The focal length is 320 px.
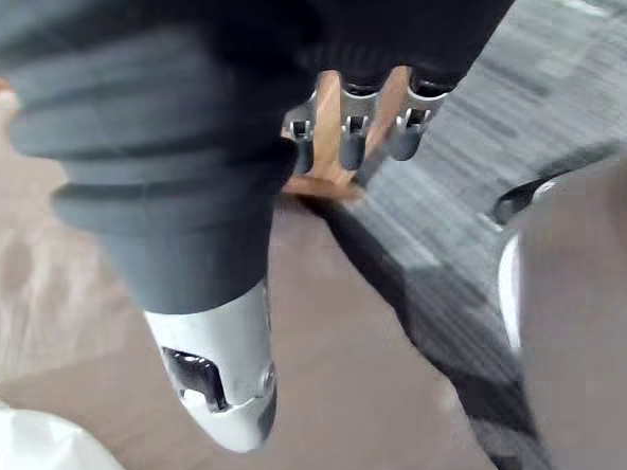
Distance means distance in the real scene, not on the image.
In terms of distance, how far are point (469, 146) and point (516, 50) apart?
0.582ft

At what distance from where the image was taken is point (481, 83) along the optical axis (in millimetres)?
617

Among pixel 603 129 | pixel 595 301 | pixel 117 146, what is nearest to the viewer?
pixel 117 146

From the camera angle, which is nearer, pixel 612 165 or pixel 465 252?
pixel 612 165

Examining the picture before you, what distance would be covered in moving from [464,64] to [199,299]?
8.8 cm

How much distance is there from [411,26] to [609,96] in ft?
2.14

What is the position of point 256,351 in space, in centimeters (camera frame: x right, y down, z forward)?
(-1.4, 3.0, 8.0)

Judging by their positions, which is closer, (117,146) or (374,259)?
(117,146)

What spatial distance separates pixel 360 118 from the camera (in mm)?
157

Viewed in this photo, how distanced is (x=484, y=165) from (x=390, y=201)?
19.6 centimetres

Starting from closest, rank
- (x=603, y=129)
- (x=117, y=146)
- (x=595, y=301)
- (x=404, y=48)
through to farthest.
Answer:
(x=117, y=146)
(x=404, y=48)
(x=595, y=301)
(x=603, y=129)

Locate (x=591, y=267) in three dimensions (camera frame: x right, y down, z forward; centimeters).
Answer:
(14.8, 1.7, 17.2)

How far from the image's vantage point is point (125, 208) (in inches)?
2.08

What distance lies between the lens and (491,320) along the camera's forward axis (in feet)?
1.95

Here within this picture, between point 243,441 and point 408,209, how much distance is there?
66.4 centimetres

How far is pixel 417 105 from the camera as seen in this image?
13.4 cm

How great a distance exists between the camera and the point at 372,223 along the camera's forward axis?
29.43 inches

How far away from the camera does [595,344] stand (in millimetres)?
166

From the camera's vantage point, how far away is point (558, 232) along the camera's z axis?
191 millimetres

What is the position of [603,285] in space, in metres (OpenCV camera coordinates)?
(0.149, 0.026, 0.165)

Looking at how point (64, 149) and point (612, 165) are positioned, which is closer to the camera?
point (64, 149)

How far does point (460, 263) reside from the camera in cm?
63.5

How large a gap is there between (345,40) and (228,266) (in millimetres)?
49
